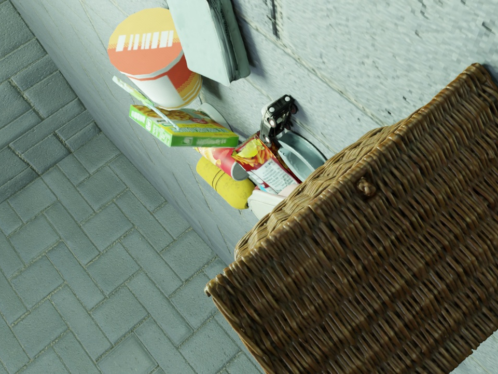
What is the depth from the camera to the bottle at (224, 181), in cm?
106.0
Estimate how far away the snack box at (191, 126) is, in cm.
84.3
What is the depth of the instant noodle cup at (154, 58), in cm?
76.7
